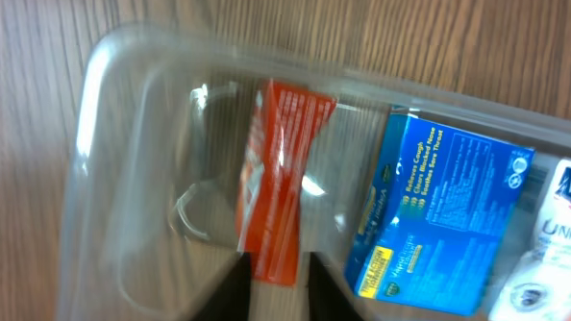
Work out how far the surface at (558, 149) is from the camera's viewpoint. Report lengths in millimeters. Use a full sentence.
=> Measured from the camera, the surface at (558, 149) is 224 mm away.
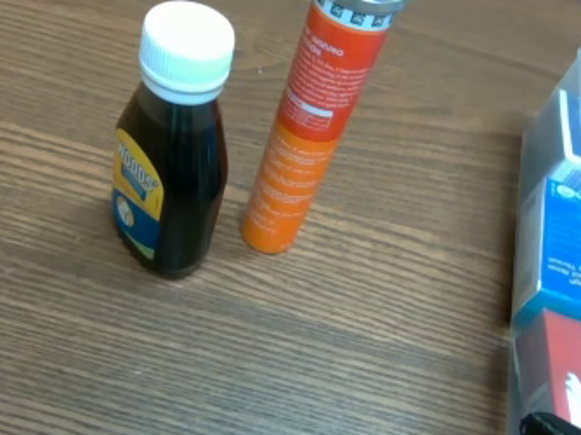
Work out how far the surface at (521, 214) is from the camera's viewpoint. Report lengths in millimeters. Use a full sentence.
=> Measured from the camera, the surface at (521, 214) is 327 mm away.
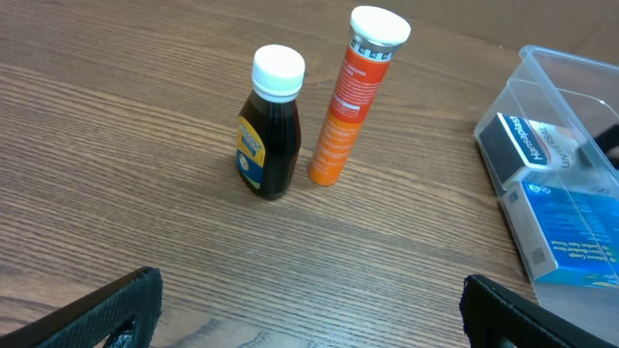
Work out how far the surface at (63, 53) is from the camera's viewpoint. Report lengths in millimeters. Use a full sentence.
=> Measured from the camera, the surface at (63, 53) is 308 mm away.
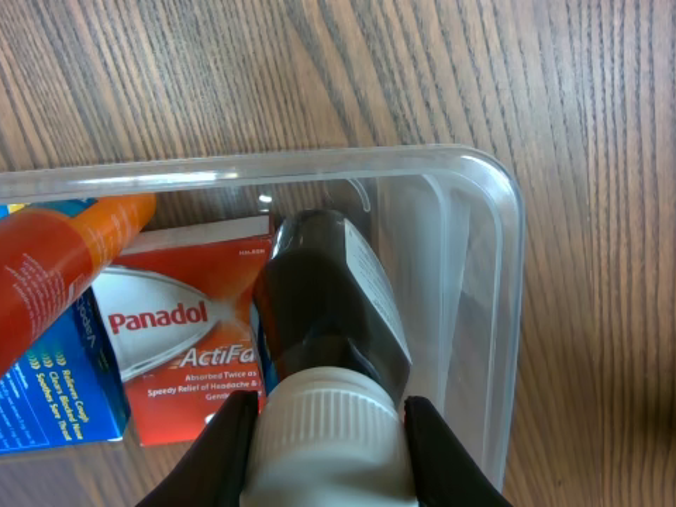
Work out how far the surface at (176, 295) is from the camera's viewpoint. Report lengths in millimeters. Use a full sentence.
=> Measured from the camera, the surface at (176, 295) is 173 mm away.
